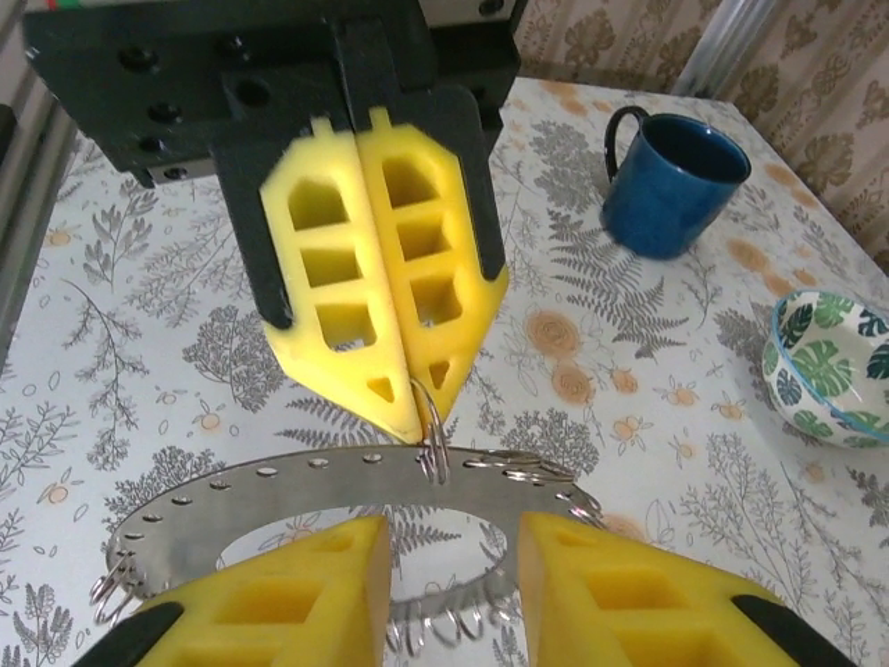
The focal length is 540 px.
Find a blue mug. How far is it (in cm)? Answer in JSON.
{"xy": [681, 173], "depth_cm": 38.4}
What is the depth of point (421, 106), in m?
0.108
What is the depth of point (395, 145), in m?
0.107
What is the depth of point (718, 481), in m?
0.333
